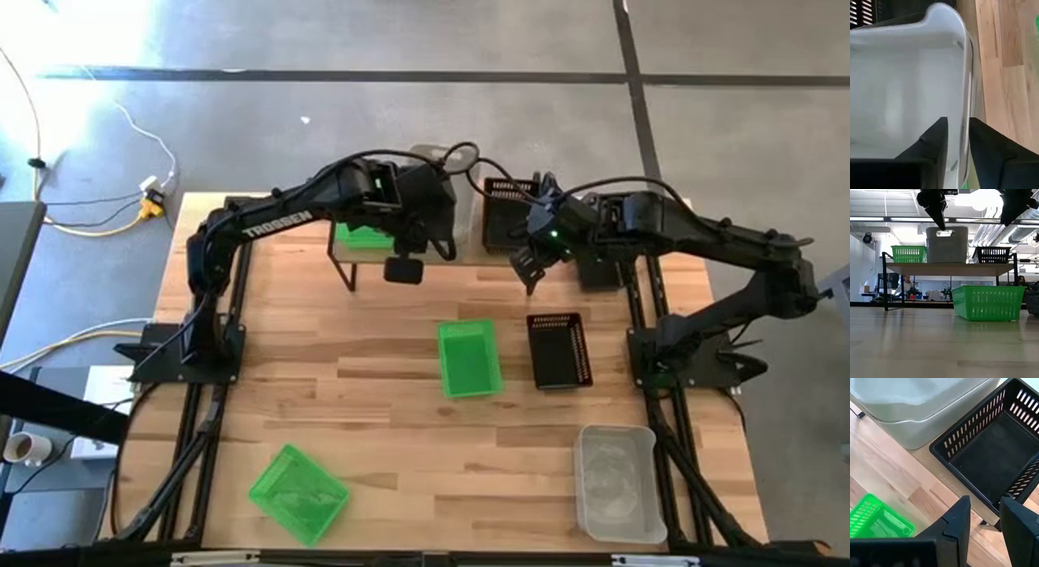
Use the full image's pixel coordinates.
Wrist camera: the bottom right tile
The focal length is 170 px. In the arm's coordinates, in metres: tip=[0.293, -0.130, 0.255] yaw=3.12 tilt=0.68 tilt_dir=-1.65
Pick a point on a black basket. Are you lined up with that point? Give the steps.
Black basket: pixel (1003, 447)
Spot straight below the gripper: (969, 521)
Offset right in the image ≈ 0.044 m
Offset up in the image ≈ 0.096 m
Image right, in the arm's axes = (cos(yaw), sin(yaw)) = (cos(3.12), sin(3.12)) = (-1.000, 0.022)
Image up, in the arm's axes = (-sin(yaw), cos(yaw)) = (-0.022, -1.000)
Move = offset right × image right + offset up × image up = 0.044 × (-1.000, 0.022) + 0.096 × (-0.022, -1.000) = (-0.046, -0.095) m
New position = tip + move = (0.293, -0.130) + (-0.046, -0.095) = (0.247, -0.225) m
Distance to move = √((-0.046)² + (-0.095)²) = 0.106 m
Lined up (within 0.02 m)? 0.106 ≥ 0.02, so no
